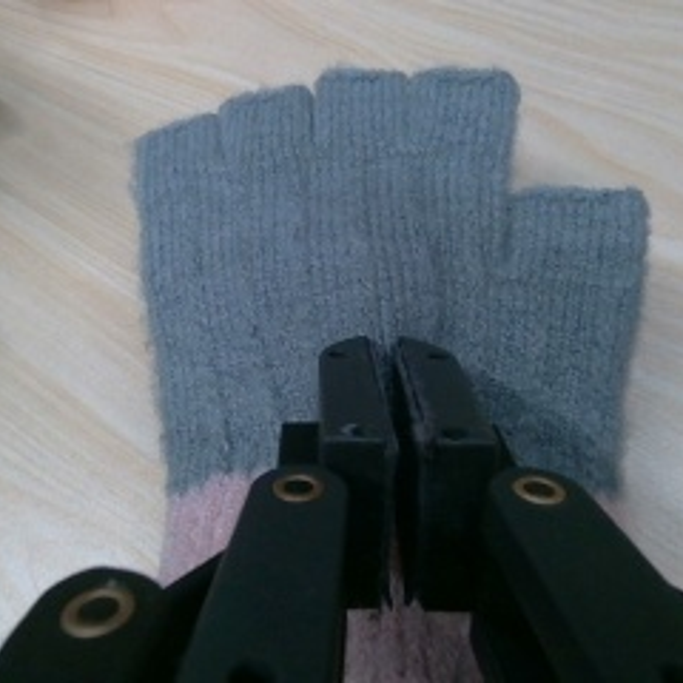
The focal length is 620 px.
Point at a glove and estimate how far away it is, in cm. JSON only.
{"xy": [388, 243], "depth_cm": 12.8}
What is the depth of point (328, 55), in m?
0.220
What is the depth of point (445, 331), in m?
0.121
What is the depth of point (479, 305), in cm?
12.0
